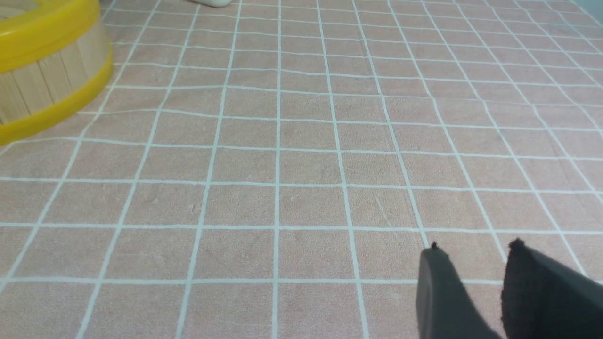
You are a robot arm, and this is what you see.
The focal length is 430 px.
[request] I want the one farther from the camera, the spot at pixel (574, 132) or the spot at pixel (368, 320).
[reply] The spot at pixel (574, 132)
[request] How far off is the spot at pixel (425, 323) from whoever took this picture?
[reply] 8.5 centimetres
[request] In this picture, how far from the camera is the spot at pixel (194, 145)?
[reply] 32.7 centimetres
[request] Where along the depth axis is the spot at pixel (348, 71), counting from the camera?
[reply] 43.2 centimetres
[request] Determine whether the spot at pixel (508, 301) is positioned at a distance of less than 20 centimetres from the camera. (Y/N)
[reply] Y
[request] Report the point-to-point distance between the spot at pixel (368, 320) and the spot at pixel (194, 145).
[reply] 18.4 centimetres
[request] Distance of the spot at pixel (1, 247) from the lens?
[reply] 24.6 centimetres
